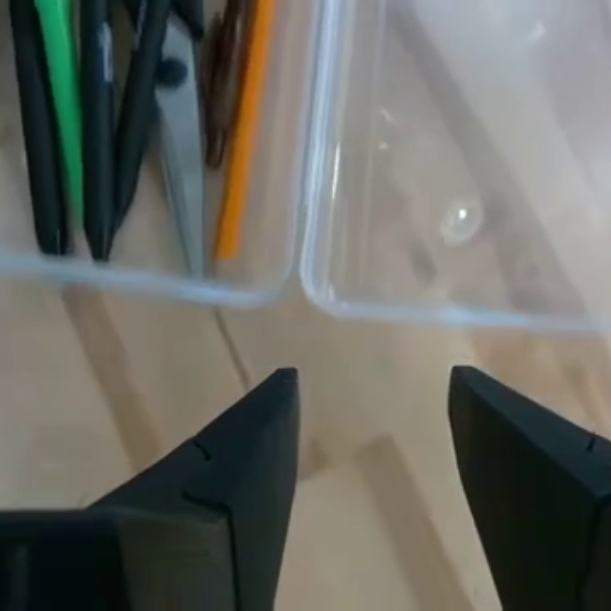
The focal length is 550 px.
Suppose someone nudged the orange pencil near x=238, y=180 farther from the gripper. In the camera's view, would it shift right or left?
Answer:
left
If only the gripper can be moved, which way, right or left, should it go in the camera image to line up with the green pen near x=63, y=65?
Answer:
left
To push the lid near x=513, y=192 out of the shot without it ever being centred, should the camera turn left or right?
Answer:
left
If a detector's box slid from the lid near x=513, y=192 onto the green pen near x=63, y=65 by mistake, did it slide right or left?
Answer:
left
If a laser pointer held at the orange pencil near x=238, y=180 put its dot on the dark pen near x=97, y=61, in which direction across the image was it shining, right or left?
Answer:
left
